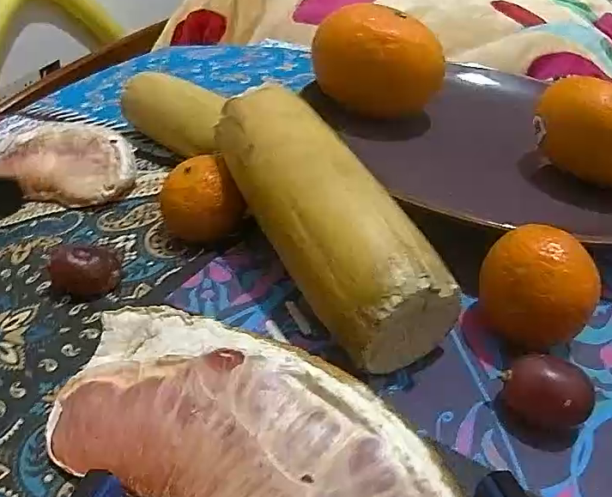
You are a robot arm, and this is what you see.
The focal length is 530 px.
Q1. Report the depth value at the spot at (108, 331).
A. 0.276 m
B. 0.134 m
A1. B.

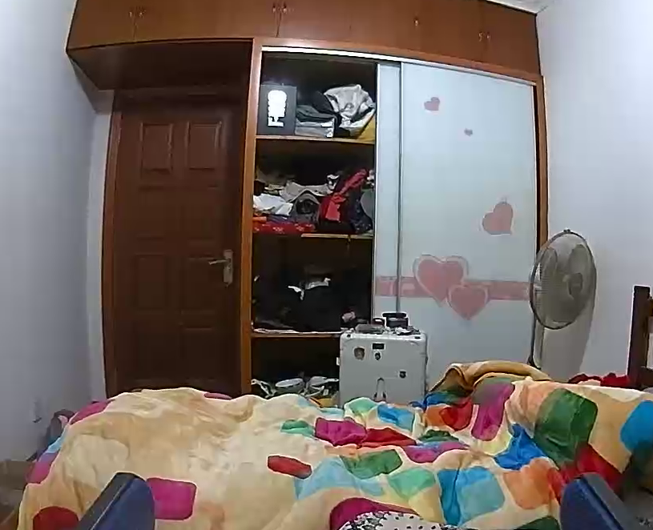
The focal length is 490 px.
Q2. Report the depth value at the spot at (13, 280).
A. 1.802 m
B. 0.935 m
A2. A.

